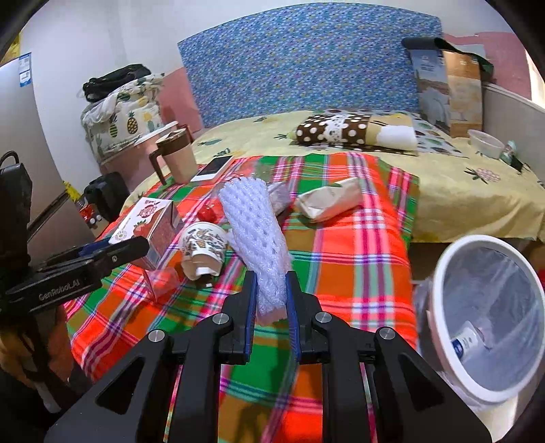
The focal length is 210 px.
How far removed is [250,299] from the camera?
0.092 meters

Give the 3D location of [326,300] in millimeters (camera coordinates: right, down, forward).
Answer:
(60, 74, 197)

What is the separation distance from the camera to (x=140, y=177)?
1102mm

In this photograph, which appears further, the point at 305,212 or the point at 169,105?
the point at 169,105

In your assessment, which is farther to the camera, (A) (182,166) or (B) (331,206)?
(A) (182,166)

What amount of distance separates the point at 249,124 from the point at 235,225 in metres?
1.286

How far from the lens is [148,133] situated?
99.0 cm

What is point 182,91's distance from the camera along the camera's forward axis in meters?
1.319

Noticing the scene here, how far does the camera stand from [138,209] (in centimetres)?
20.0

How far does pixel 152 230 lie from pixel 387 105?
4.971ft

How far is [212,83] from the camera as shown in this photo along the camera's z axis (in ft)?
4.146

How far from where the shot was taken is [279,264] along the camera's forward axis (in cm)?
12.0

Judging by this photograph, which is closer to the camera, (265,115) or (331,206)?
(331,206)

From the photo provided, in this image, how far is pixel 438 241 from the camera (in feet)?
1.620

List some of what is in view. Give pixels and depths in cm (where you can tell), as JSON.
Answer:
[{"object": "blue patterned headboard", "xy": [306, 64], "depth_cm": 105.0}, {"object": "bed", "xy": [459, 190]}]

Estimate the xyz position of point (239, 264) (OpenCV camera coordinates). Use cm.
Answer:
(-3.4, 4.8, 26.1)

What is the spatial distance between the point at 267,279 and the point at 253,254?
19mm

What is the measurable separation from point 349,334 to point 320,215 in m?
0.213
